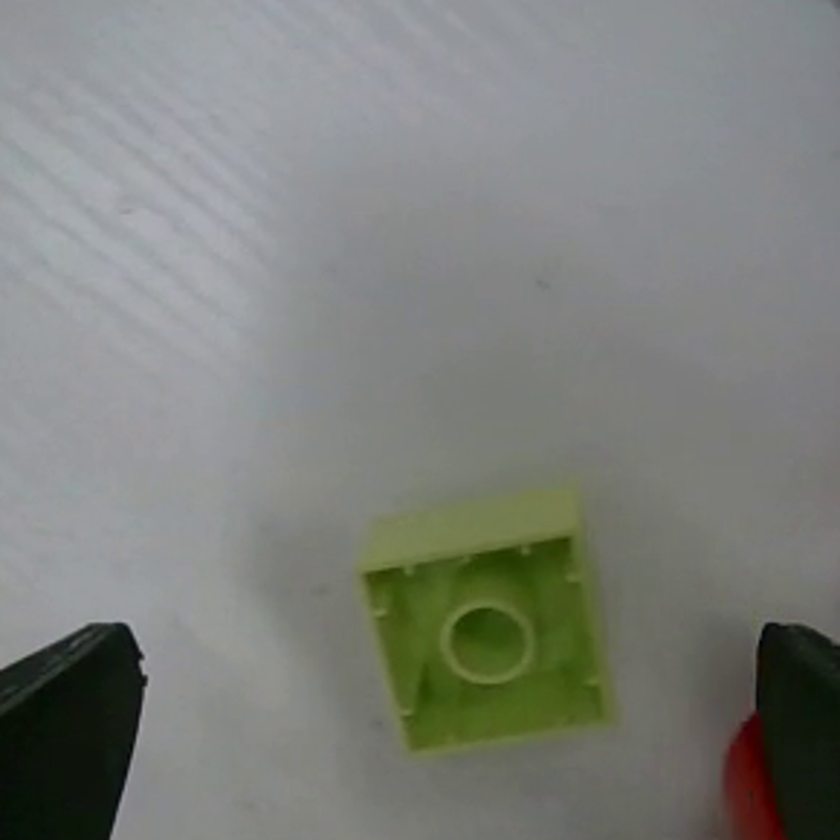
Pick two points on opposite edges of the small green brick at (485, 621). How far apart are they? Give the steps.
Real span: about 3.1 cm
Opposite edges: (377, 640), (591, 603)
Apparent span = sqrt((591 - 377)^2 + (640 - 603)^2) = 217 px
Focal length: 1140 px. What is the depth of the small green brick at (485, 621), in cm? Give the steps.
Distance from the camera = focal length * real span / apparent span = 1140 * 3.1 / 217 = 16.3 cm
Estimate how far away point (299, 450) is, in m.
0.17
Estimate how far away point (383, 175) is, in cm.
15.9
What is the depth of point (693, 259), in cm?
16.2
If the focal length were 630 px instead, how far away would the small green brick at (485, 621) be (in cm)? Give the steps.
Distance from the camera = focal length * real span / apparent span = 630 * 3.1 / 217 = 9.0 cm
